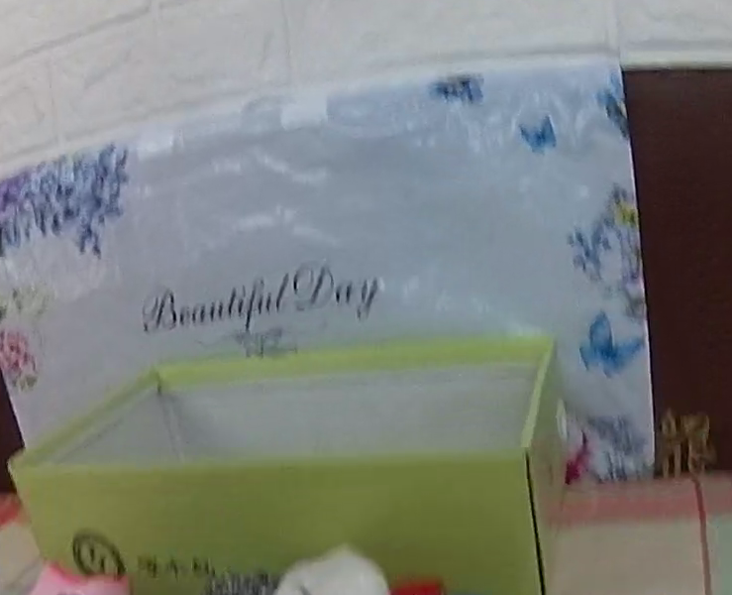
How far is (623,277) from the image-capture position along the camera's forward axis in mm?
401

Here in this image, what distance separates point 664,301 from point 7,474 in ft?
1.779

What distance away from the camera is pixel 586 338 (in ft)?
1.357

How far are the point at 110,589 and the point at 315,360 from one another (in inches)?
7.72

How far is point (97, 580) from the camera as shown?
323mm

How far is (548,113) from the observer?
0.397 m

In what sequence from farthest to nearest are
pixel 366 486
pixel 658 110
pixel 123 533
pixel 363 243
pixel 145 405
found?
pixel 145 405, pixel 363 243, pixel 658 110, pixel 123 533, pixel 366 486

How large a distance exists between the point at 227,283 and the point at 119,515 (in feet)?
0.585

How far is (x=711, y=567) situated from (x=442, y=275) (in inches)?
8.79

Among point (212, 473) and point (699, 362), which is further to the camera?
point (699, 362)

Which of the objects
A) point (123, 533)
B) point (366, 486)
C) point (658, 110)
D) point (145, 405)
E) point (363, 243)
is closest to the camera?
point (366, 486)

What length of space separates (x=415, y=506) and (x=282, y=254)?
216mm

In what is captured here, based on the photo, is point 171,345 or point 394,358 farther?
point 171,345

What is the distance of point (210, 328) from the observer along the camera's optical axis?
0.488 meters

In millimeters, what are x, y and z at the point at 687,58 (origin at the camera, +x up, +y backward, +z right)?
(147, -386, 180)

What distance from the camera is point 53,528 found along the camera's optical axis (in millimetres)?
361

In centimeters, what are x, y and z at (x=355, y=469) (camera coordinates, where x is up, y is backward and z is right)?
(-6.9, -29.3, -0.5)

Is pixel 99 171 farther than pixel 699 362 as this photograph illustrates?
Yes

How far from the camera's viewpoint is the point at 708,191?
0.378 m

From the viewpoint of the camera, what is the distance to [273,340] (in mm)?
474

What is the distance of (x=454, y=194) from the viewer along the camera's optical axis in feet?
1.381

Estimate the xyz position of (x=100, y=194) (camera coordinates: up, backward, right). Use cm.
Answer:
(7.6, -49.1, -18.6)

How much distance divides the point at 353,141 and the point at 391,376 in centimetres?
14.4
